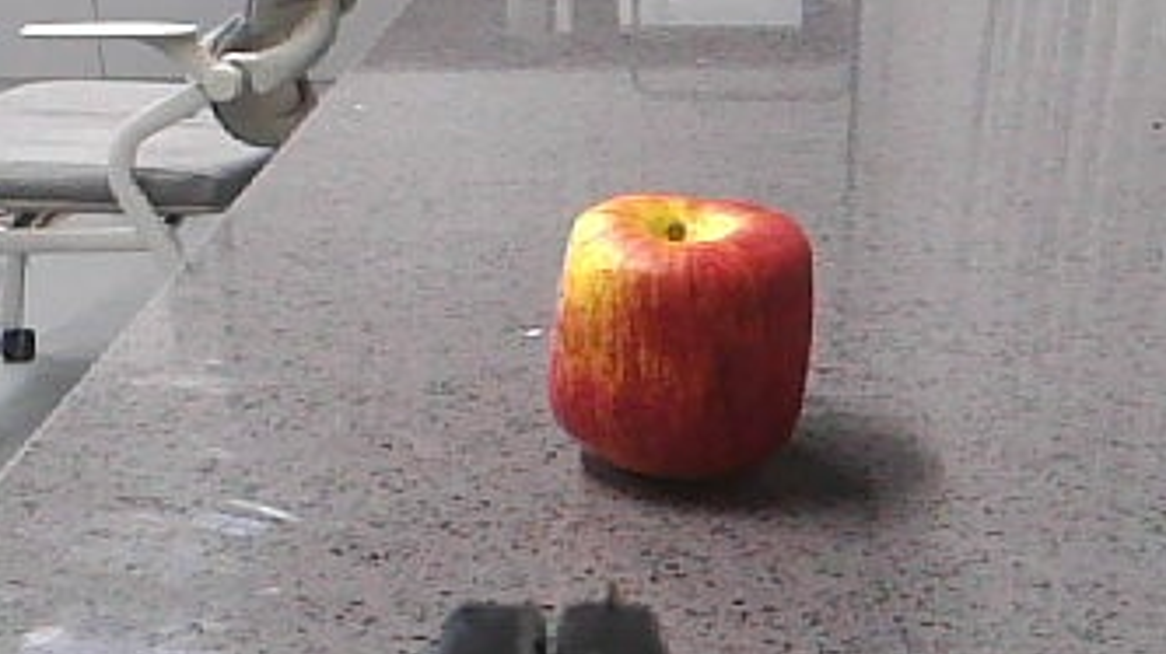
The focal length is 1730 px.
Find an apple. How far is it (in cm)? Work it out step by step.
Location: (681, 337)
Edges: (666, 481), (696, 196)
Apparent size = √((696 − 666)² + (481 − 196)²) = 287 px
Actual size ≈ 7.5 cm
Depth = focal length × actual size / apparent size = 1730 × 7.5 / 287 = 45.2 cm
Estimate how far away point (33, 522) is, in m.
0.433
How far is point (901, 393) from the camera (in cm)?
49.9
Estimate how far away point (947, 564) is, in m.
0.405
